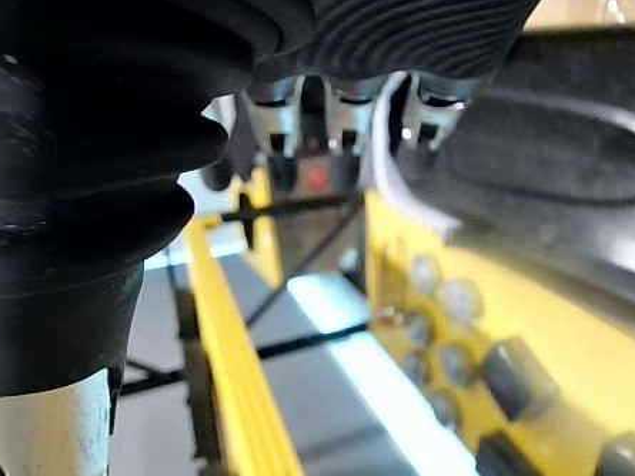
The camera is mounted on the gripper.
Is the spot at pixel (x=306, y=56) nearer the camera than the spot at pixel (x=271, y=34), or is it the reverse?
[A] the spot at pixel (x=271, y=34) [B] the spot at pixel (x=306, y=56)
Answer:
A
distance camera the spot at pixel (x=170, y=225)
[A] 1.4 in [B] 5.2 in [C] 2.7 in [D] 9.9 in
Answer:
C
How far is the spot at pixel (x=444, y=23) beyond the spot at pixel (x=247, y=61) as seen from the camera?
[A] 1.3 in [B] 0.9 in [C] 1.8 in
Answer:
B
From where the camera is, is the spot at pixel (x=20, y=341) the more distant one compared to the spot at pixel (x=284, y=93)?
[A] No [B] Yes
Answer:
A
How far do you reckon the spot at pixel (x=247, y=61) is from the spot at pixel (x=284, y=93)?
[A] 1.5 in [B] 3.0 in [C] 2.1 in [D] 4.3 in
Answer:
B
